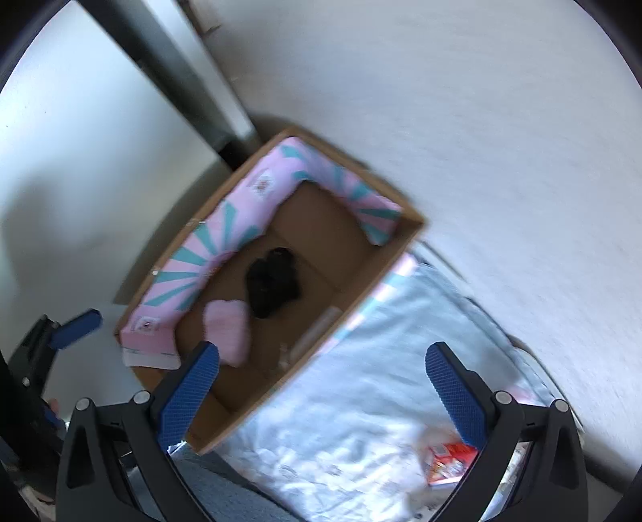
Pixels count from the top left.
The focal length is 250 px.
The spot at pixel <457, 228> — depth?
16.2 centimetres
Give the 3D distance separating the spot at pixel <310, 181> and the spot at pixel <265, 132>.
8.5 centimetres
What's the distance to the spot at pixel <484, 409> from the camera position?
5.4 centimetres
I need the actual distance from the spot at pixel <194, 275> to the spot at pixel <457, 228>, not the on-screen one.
26.0 centimetres
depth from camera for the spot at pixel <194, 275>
24.8 centimetres
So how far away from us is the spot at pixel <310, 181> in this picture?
28.0 centimetres
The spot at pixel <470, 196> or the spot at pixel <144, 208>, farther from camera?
the spot at pixel <144, 208>
